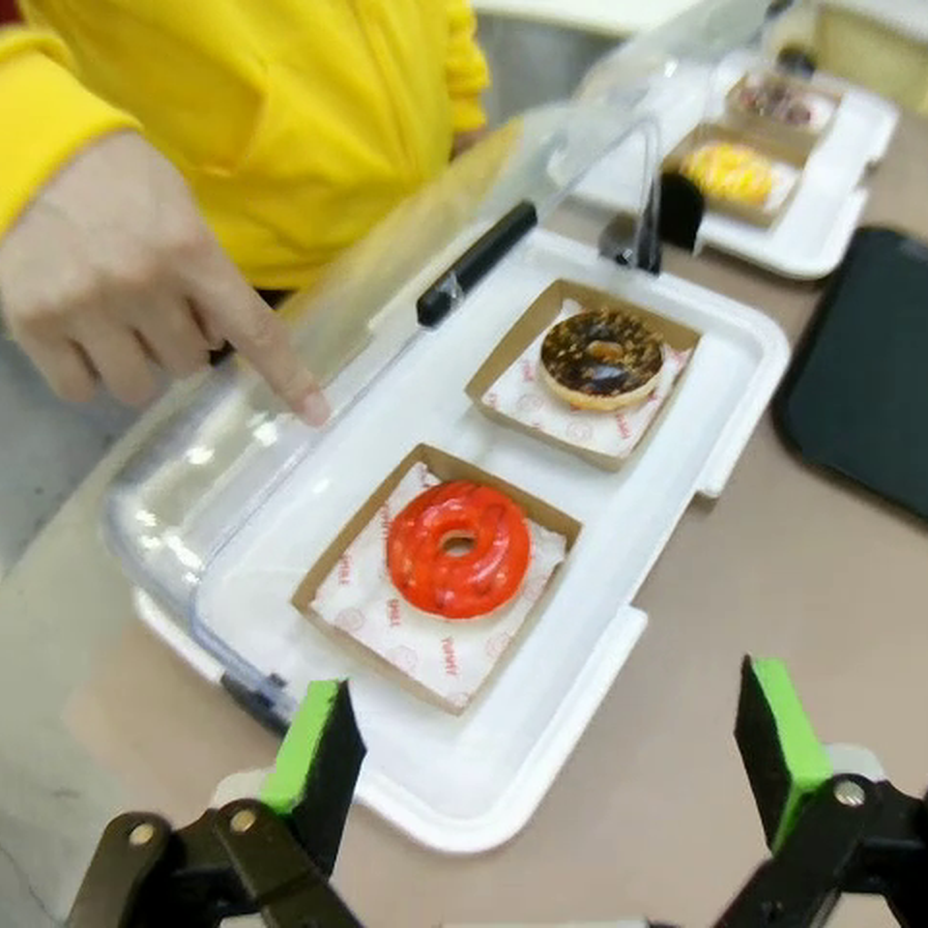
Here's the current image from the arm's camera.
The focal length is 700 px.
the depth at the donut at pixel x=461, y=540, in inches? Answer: 17.6
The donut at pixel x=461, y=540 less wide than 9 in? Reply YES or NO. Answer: YES.
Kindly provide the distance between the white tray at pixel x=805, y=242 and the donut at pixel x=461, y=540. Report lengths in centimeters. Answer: 45.3
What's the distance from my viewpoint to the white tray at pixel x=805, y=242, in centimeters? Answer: 61.3
